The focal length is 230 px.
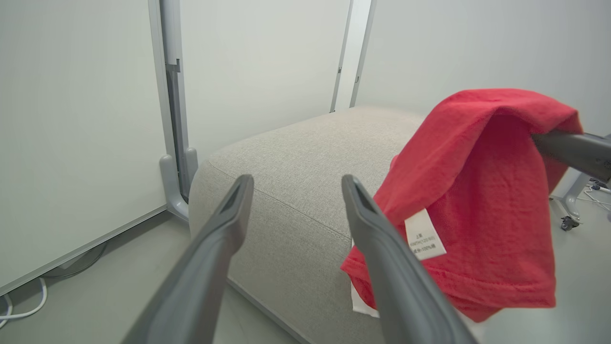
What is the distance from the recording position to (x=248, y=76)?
0.826 meters

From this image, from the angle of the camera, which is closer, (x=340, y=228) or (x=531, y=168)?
(x=531, y=168)

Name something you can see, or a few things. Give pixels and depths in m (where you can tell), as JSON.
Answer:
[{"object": "castor leg", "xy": [568, 222]}, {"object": "jersey", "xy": [477, 191], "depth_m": 0.162}]

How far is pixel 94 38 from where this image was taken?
0.439 metres

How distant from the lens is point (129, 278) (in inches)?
22.19

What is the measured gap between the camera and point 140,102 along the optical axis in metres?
0.555

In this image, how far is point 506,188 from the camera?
0.500ft

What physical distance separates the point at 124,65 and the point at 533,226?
0.705 meters

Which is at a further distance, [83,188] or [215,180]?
[83,188]

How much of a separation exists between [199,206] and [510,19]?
1.339 meters

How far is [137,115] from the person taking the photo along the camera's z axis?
55.8cm

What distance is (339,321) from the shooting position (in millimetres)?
326

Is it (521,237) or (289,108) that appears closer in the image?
(521,237)

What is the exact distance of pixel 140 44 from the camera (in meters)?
0.512

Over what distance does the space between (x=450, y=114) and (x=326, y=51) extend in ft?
3.965

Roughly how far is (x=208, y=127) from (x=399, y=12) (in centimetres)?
107.6

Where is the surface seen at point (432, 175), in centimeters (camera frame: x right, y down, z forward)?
(8.6, 0.7, 15.6)

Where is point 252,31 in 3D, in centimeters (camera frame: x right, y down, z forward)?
(-17.7, -44.8, 77.1)
